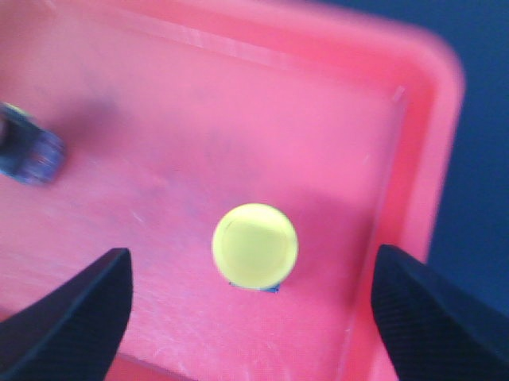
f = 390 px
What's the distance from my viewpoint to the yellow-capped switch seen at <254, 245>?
18.9 centimetres, roughly.

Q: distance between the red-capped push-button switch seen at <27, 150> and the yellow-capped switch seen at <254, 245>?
~15.2 centimetres

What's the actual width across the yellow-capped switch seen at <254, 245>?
That'd be about 4.1 centimetres.

